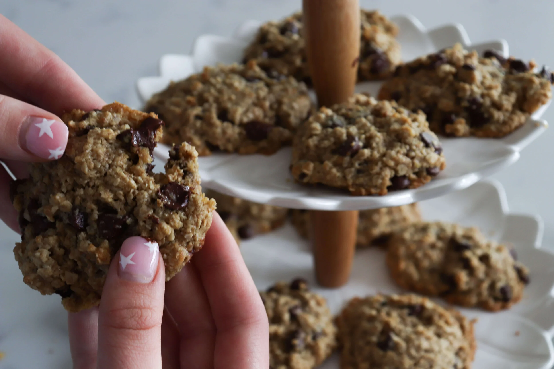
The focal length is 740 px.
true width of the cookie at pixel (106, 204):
0.08 m.
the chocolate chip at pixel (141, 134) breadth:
0.01 m.
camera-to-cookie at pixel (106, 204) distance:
0.27 m.
